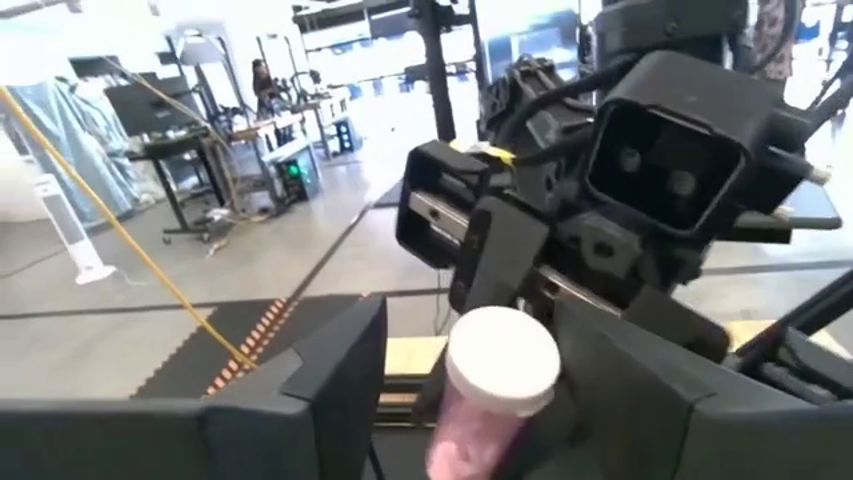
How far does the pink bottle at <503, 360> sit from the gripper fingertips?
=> 0.6 in.
